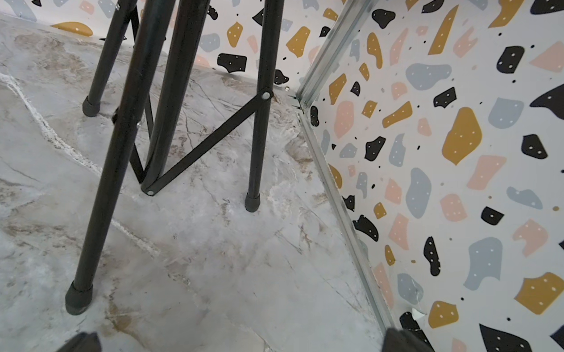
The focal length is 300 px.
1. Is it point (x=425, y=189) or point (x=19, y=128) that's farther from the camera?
point (x=425, y=189)
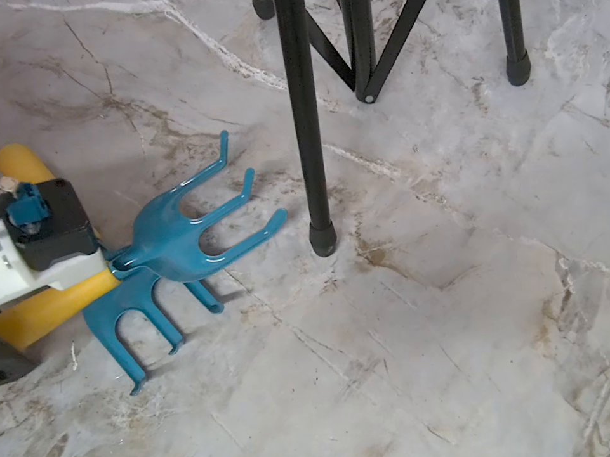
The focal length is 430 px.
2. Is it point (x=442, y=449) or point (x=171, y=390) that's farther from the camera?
point (x=171, y=390)
